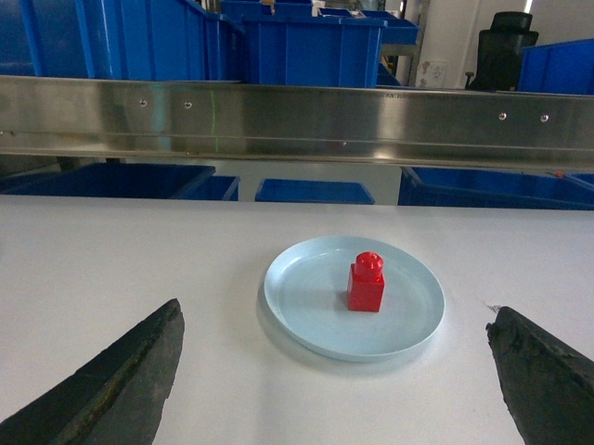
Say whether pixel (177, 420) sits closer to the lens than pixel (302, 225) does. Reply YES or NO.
YES
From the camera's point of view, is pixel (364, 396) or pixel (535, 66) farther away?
pixel (535, 66)
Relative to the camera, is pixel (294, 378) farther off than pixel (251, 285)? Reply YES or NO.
NO
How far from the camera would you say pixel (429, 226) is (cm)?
53.1 centimetres
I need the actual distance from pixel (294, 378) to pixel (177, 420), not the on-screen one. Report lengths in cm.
9.3 centimetres
